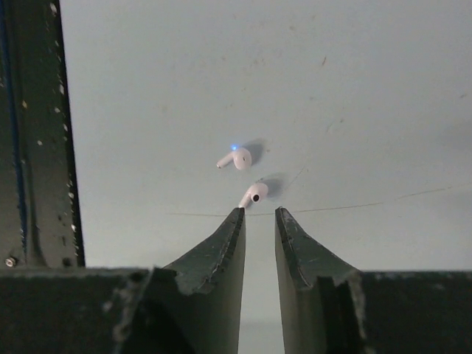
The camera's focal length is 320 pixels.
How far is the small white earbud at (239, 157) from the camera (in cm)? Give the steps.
Actual size: about 2.4 cm
Endpoints: (224, 156), (250, 159)
Apparent size = sqrt((250 - 224)^2 + (159 - 156)^2) = 26 px
Depth = focal length * actual size / apparent size = 320 * 2.4 / 26 = 29.5 cm
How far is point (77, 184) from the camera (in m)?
0.312
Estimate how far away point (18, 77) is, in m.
0.311
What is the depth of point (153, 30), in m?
0.282
